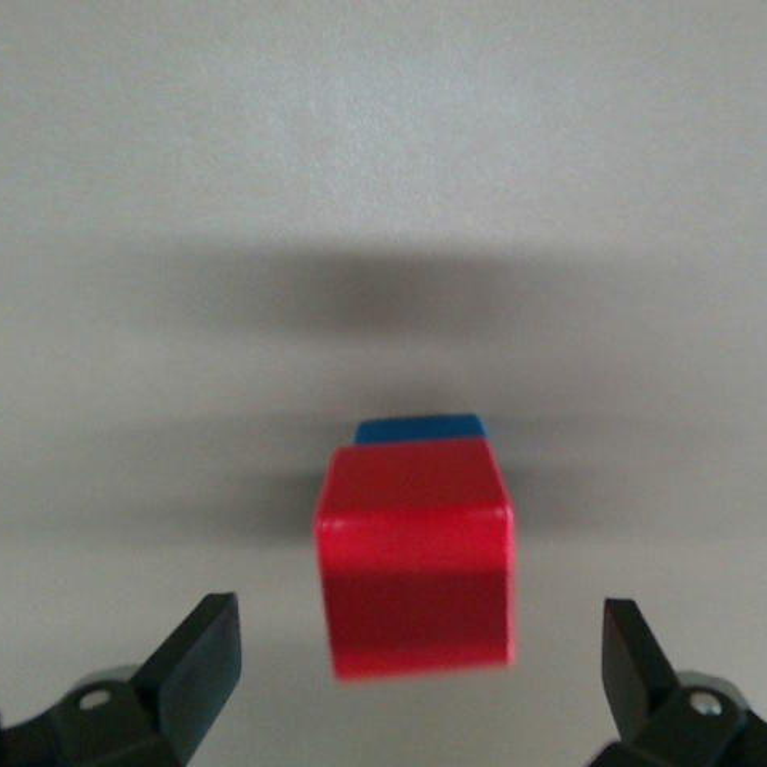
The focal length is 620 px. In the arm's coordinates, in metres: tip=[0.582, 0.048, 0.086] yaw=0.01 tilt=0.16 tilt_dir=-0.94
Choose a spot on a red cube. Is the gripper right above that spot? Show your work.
Red cube: at (419, 556)
Spot straight below the gripper: (426, 611)
Gap right in the picture ≈ -0.002 m
Gap up in the picture ≈ 0.018 m
Picture right, in the arm's axes = (cos(yaw), sin(yaw)) = (cos(0.01), sin(0.01)) = (1.000, 0.010)
Picture up, in the arm's axes = (-sin(yaw), cos(yaw)) = (-0.010, 1.000)
Move = gap right * picture right + gap up * picture up = -0.002 * (1.000, 0.010) + 0.018 * (-0.010, 1.000) = (-0.002, 0.018) m
New position = tip + move = (0.582, 0.048) + (-0.002, 0.018) = (0.580, 0.066) m
Length of the move = sqrt((-0.002)^2 + 0.018^2) = 0.018 m
Lined up (within 0.02 m)? 0.018 < 0.02, so yes
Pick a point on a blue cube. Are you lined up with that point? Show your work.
Blue cube: at (419, 427)
Spot straight below the gripper: (426, 611)
Gap right in the picture ≈ 0.001 m
Gap up in the picture ≈ 0.024 m
Picture right, in the arm's axes = (cos(yaw), sin(yaw)) = (cos(0.01), sin(0.01)) = (1.000, 0.010)
Picture up, in the arm's axes = (-sin(yaw), cos(yaw)) = (-0.010, 1.000)
Move = gap right * picture right + gap up * picture up = 0.001 * (1.000, 0.010) + 0.024 * (-0.010, 1.000) = (0.001, 0.024) m
New position = tip + move = (0.582, 0.048) + (0.001, 0.024) = (0.583, 0.072) m
Length of the move = sqrt(0.001^2 + 0.024^2) = 0.024 m
Lined up (within 0.02 m)? 0.024 >= 0.02, so no
